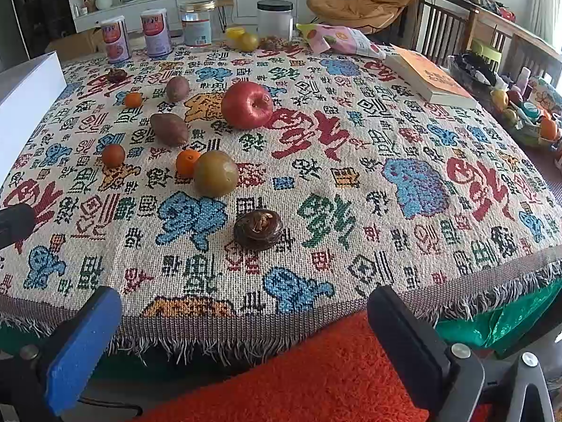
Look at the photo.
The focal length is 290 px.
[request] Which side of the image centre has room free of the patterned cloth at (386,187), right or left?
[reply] left
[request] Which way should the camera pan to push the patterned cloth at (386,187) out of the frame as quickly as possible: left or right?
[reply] left
